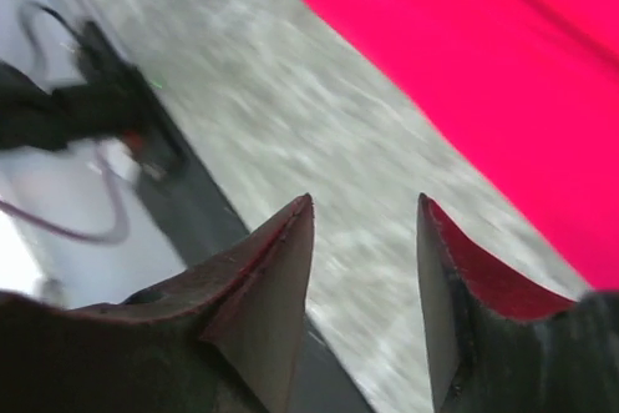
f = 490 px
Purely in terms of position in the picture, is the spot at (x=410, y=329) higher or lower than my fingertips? lower
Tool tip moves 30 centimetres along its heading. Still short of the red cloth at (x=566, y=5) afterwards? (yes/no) no
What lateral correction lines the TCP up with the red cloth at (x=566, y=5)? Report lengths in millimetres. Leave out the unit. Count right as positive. 94
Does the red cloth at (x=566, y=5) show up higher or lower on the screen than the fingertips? higher
